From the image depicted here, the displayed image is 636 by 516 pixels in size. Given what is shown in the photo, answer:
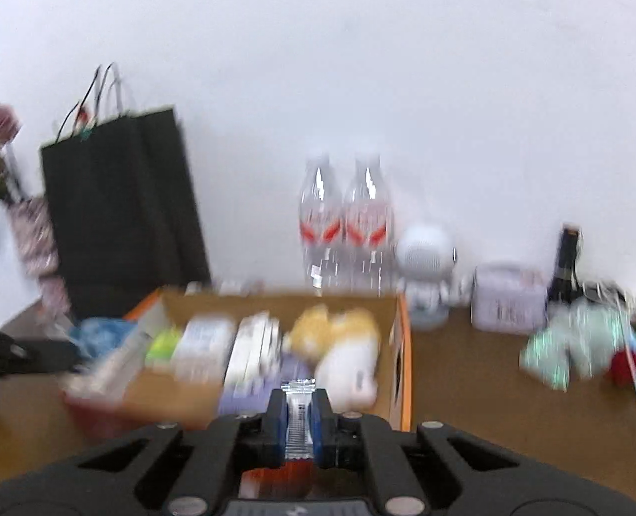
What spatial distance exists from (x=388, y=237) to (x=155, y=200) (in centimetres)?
31.5

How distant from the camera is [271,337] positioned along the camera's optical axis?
1.363ft

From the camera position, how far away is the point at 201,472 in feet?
0.20

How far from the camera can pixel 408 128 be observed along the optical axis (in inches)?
18.37

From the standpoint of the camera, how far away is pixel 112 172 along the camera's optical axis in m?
0.45

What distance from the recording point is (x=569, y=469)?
0.23 metres

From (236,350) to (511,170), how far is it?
428 mm

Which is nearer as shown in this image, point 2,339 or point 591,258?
point 2,339

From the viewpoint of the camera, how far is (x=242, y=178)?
0.54m

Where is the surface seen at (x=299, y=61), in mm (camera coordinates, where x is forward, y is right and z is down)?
(461, -22, -273)

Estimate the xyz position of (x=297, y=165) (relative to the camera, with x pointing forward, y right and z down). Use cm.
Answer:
(51.7, -2.8, -13.3)

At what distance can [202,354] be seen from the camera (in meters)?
0.38

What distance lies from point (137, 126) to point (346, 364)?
39.6 centimetres

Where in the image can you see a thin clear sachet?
(298, 412)

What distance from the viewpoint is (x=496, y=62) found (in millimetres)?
403

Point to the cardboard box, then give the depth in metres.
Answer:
[402,360], 0.313 metres

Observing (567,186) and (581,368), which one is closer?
(581,368)

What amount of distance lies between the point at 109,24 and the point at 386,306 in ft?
2.11

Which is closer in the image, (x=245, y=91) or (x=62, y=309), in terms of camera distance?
(x=245, y=91)
